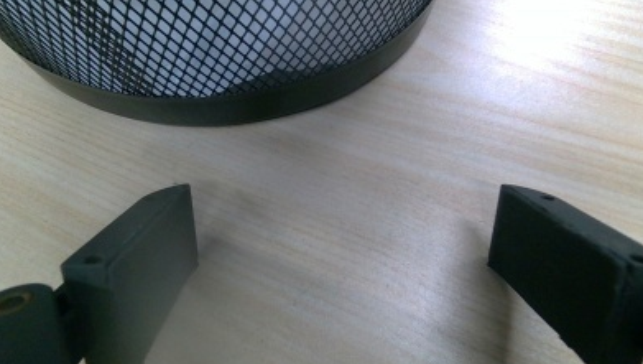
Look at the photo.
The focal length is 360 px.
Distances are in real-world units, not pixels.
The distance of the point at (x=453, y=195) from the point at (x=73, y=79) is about 122 millimetres.
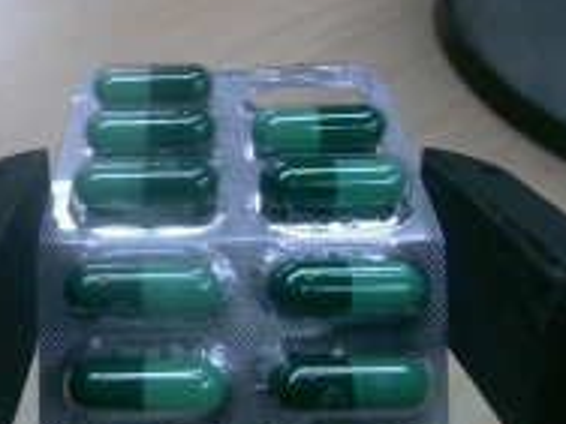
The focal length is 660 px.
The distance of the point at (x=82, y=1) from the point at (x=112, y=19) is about 19 millimetres.
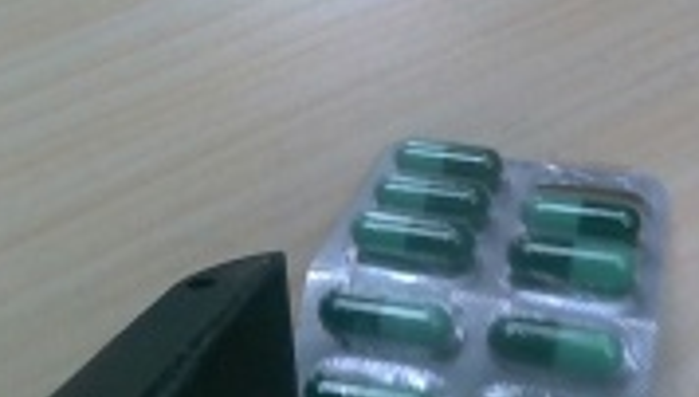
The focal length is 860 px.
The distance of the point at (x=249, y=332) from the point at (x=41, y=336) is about 87 millimetres.
